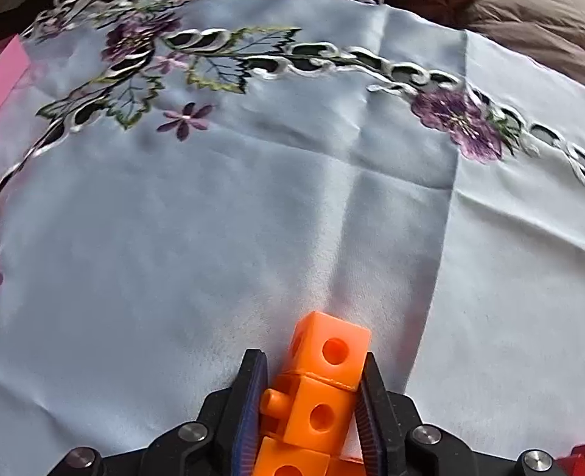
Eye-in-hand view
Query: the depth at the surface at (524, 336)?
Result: Roughly 13.0 cm.
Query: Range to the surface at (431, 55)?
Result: 23.0 cm.
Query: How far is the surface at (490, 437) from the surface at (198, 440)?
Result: Roughly 10.4 cm.
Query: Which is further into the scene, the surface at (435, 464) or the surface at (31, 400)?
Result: The surface at (31, 400) is farther.
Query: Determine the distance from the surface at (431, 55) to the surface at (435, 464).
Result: Just about 25.3 cm.
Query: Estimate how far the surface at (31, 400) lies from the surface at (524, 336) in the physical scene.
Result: 19.7 cm or so.
